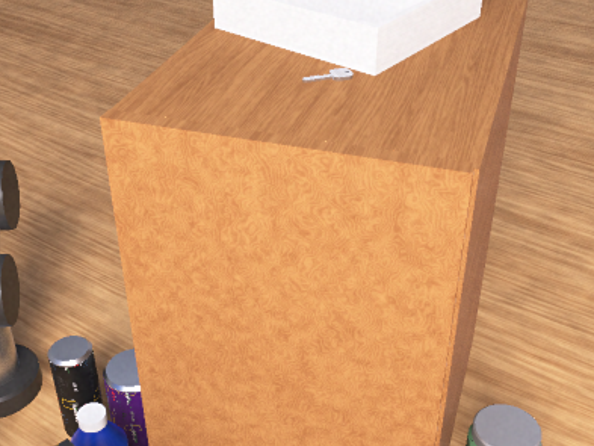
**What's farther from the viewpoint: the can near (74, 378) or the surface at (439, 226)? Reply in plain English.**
Of the can near (74, 378) and the surface at (439, 226), the more distant from the viewpoint is the can near (74, 378).

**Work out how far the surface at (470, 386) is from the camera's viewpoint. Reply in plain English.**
The estimated depth of the surface at (470, 386) from the camera is 43.5 inches.

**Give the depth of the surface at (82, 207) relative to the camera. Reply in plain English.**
Seen from the camera, the surface at (82, 207) lies at a depth of 58.0 inches.

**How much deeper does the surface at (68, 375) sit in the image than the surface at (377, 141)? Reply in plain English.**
Relative to the camera, the surface at (68, 375) is deeper than the surface at (377, 141) by 13.5 inches.

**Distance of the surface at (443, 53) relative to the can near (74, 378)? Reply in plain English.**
The actual distance between the can near (74, 378) and the surface at (443, 53) is close to 22.1 inches.

